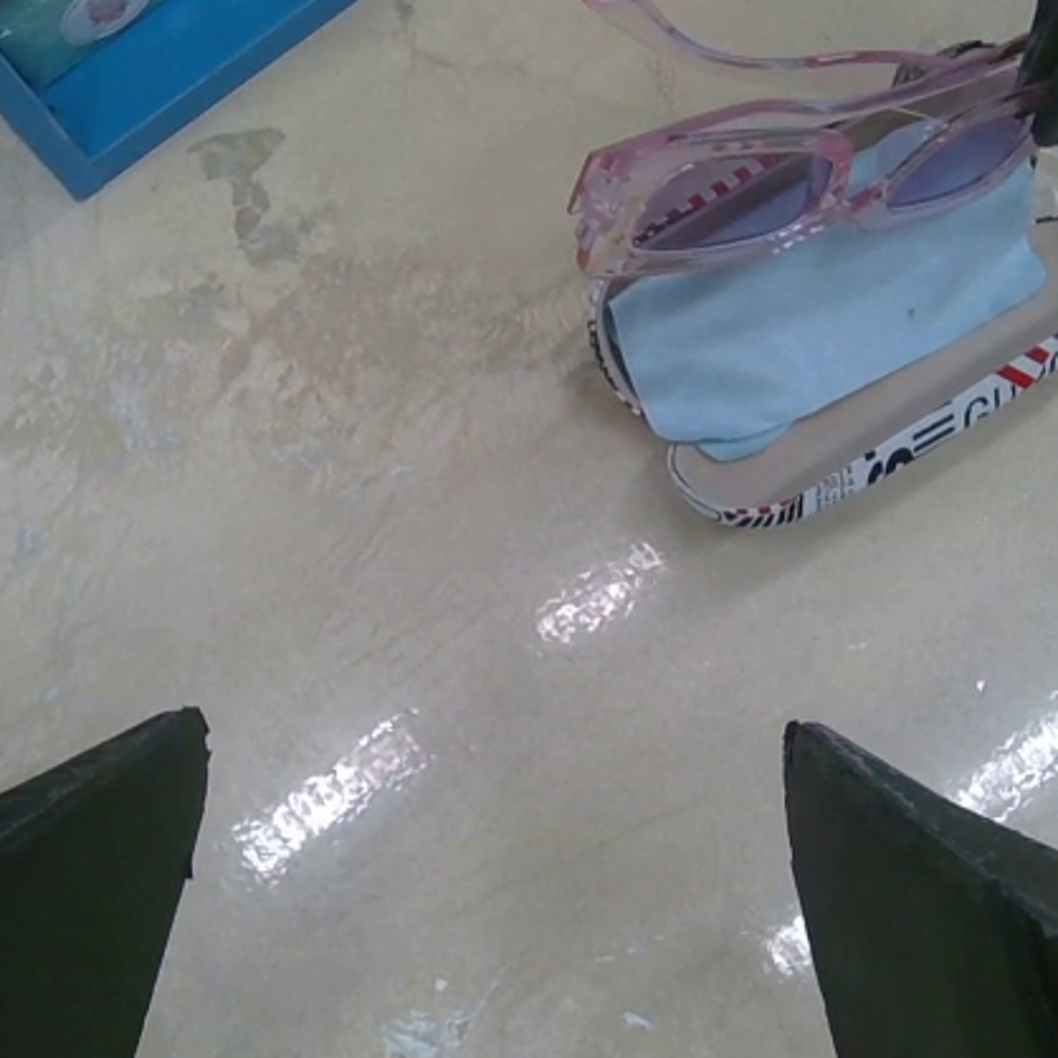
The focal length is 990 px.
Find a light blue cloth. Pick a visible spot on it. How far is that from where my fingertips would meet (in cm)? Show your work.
Where the fingertips would meet: at (490, 745), depth ~ 14.8 cm
Light blue cloth: at (735, 353), depth ~ 30.6 cm
Ahead = object depth - fingertip depth = 30.6 - 14.8 = 15.8 cm
Right of the fingertips ~ 6.7 cm
Down from the fingertips ~ -9.6 cm
Straight-line distance = sqrt(ahead**2 + right**2 + down**2) = sqrt(15.8**2 + 6.7**2 + (-9.6)**2) = 19.7 cm
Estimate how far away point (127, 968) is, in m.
0.120
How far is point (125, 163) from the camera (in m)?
0.347
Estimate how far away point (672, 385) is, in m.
0.307
